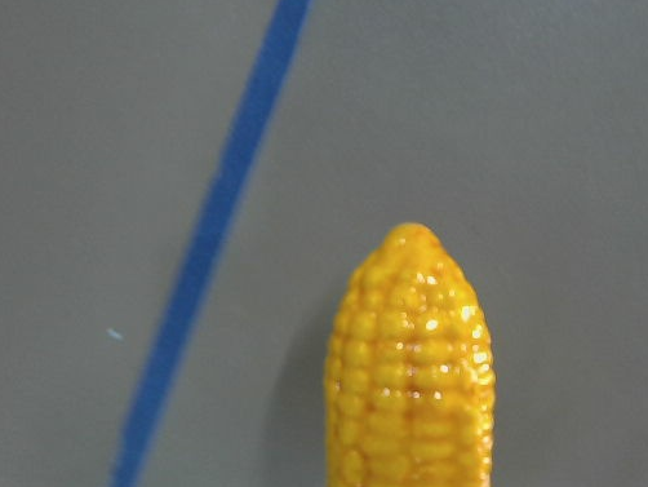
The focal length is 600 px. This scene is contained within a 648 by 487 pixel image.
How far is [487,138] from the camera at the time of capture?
0.173 meters

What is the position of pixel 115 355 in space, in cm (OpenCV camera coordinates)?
(-6.5, 3.5, 19.0)

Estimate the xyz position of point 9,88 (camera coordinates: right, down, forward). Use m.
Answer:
(-0.095, -0.047, 0.182)

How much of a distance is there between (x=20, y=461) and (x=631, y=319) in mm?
198

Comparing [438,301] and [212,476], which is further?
[212,476]

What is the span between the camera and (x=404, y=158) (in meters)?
0.176

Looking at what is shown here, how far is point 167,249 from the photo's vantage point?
18.5 cm

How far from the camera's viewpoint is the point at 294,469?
0.190 m

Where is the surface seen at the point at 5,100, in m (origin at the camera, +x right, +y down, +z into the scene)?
(-0.097, -0.044, 0.183)

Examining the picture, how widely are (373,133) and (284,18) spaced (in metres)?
0.042

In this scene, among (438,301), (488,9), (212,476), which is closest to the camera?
(438,301)

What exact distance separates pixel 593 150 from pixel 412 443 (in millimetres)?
102

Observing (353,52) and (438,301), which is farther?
(353,52)

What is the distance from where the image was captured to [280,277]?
7.21 inches

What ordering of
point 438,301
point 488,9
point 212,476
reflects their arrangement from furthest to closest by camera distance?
1. point 212,476
2. point 488,9
3. point 438,301

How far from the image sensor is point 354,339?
0.136 meters

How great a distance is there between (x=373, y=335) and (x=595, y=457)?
0.325ft

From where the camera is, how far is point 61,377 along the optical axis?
0.192 m

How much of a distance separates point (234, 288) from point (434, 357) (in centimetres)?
7.6

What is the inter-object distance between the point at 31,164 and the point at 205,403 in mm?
91

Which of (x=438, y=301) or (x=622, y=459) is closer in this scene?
(x=438, y=301)

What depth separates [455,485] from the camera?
12.8cm

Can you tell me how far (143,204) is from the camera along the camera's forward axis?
0.184 m
